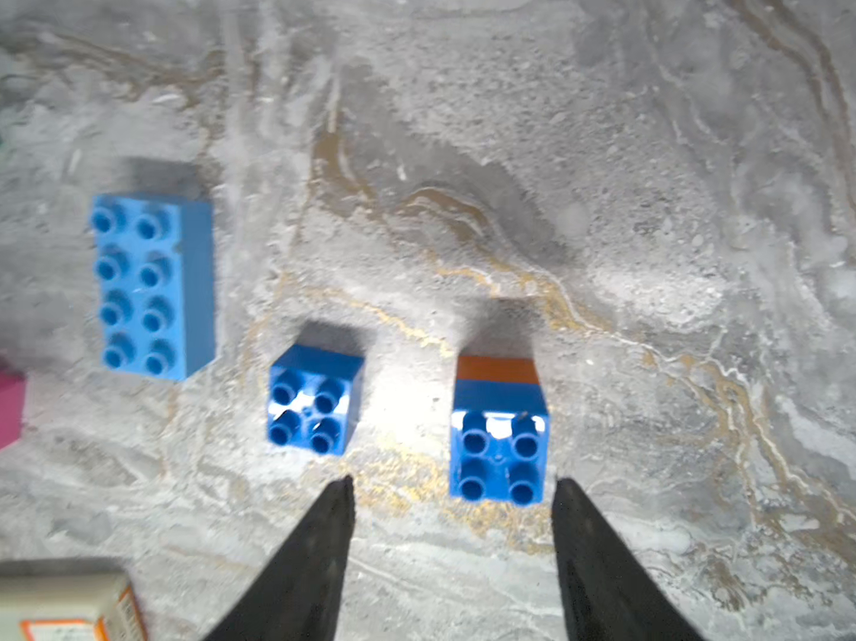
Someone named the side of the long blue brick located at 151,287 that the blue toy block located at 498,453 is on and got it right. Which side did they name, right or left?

right

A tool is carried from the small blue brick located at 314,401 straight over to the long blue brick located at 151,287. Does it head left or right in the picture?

left

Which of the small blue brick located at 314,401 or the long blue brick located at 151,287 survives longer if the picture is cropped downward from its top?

the small blue brick

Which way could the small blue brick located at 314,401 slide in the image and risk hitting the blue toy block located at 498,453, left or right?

right

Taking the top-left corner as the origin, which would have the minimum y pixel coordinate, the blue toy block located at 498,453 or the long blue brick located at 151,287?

the long blue brick

